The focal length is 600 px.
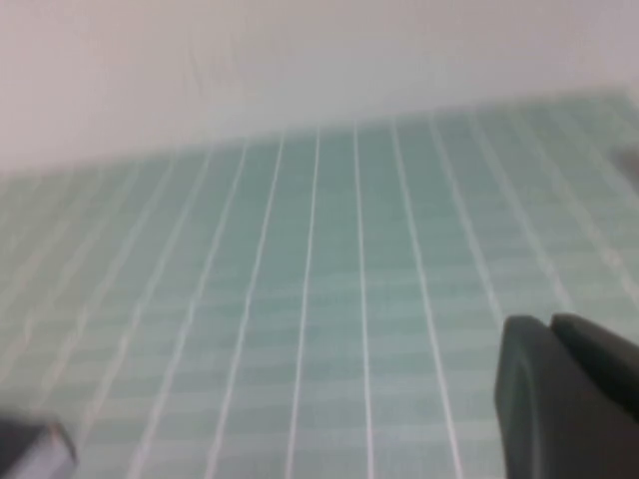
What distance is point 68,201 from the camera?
2.499 ft

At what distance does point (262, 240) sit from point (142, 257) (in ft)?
0.405

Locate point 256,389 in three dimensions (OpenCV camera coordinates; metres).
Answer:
(-0.038, 0.100, 0.421)

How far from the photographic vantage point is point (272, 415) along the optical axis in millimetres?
397

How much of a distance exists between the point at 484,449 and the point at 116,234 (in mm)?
465

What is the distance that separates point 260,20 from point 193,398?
46.4 centimetres

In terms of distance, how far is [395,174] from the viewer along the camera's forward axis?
2.225ft

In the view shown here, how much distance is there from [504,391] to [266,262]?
1.490 ft

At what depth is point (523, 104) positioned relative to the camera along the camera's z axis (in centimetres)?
77.2

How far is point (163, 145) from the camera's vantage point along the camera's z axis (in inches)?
31.46

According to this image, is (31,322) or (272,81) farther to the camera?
(272,81)

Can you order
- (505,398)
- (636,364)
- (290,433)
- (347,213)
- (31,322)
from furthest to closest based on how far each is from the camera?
(347,213), (31,322), (290,433), (505,398), (636,364)

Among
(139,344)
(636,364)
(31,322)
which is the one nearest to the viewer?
(636,364)

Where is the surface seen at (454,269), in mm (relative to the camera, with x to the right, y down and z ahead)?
(121, 20, 504)

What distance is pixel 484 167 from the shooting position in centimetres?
65.6

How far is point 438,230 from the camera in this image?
563mm

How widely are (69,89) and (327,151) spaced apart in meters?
0.333

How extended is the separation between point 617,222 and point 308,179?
1.082 feet

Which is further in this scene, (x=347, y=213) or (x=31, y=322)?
(x=347, y=213)

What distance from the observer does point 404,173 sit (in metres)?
0.677

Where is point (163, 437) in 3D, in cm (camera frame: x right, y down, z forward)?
(-9.7, 12.6, 39.6)

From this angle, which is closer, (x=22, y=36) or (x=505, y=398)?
(x=505, y=398)

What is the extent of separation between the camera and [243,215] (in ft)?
2.151
